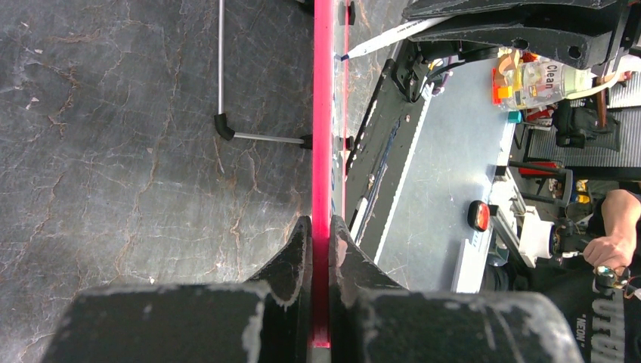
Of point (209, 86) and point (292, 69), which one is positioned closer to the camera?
point (209, 86)

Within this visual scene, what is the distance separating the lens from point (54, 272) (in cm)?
22.0

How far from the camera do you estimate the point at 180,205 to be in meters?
0.278

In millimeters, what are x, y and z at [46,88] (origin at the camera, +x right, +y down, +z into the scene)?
(-183, -62, 213)

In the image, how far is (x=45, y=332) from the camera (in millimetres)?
219

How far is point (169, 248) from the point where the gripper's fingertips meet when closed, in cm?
18.3

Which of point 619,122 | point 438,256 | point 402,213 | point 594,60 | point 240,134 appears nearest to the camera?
point 594,60

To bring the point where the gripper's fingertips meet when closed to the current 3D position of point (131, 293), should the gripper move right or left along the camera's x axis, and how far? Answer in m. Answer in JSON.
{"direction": "left", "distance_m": 0.019}

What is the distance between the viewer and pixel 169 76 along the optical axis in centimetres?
26.7

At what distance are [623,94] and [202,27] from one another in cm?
424.8

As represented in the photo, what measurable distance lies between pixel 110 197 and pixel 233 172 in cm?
10.3

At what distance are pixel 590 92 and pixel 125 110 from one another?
91.3cm

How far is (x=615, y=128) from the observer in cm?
315.9

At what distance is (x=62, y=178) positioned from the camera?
0.221 meters

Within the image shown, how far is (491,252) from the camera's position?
88.6 centimetres

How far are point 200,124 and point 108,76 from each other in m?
0.075

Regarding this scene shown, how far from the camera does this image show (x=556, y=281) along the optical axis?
0.894 metres

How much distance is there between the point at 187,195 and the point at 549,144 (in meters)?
4.225

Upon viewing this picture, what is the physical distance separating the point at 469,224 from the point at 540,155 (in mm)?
3600

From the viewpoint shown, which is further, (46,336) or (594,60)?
(46,336)

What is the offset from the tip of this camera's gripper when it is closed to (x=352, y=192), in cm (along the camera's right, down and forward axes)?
(3.8, -0.5, 29.2)

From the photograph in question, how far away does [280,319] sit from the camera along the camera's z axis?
0.151 ft

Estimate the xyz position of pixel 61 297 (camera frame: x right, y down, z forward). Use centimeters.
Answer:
(-18.2, 7.9, 22.4)

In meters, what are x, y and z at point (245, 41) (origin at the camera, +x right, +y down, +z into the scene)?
(-0.078, -0.137, 0.315)

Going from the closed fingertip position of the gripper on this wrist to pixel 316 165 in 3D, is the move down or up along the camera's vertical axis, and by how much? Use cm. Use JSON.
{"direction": "up", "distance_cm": 2.4}

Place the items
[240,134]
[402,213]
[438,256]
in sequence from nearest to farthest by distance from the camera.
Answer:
[240,134], [402,213], [438,256]

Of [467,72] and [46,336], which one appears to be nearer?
[46,336]
